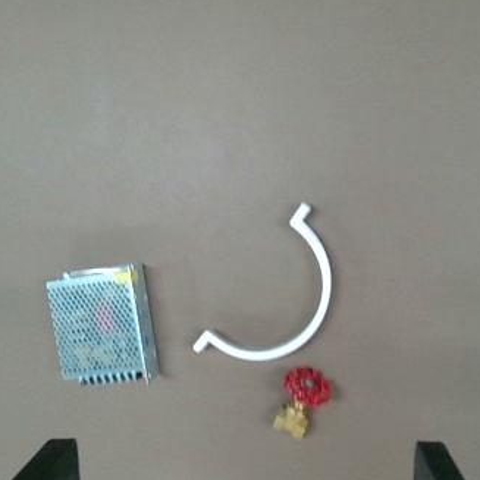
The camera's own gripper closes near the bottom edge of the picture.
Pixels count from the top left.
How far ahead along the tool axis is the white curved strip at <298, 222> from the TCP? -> 438 mm
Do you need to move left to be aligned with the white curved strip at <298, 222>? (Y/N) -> N
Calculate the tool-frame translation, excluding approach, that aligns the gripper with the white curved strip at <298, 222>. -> 27 mm right; 61 mm up
